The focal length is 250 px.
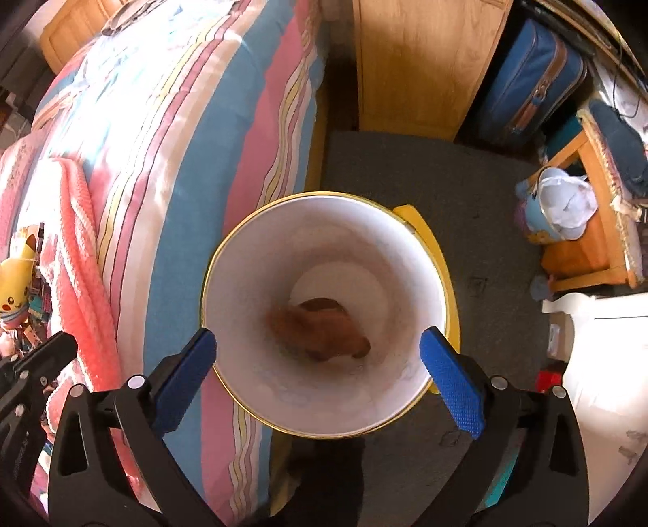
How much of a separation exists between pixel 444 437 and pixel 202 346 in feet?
2.662

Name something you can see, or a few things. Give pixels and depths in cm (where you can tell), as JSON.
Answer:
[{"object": "teddy bear", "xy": [320, 330]}, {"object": "white bin", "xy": [324, 422], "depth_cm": 21.6}, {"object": "dark carpet", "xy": [466, 211], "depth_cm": 66.5}, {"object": "bed", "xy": [195, 170], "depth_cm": 22.5}]

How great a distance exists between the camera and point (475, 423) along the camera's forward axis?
5.5 centimetres

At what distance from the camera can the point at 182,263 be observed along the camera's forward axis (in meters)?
0.217

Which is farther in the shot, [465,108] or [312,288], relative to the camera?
[465,108]

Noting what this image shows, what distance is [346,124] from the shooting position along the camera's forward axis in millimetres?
764

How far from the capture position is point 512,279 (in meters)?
0.610

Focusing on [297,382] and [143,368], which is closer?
[143,368]

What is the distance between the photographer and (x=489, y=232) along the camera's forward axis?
0.644m

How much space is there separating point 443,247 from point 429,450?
2.087 feet

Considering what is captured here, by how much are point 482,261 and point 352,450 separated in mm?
653

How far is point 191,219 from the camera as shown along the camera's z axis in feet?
0.736

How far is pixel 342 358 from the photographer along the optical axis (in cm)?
36.9

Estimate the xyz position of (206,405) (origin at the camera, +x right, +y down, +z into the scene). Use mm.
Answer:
(-128, 161, 227)

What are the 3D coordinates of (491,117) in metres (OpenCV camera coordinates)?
(0.509, -0.427, 0.525)

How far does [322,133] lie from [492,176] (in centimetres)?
59.0

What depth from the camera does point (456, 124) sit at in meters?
0.623

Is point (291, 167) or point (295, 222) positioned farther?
point (291, 167)
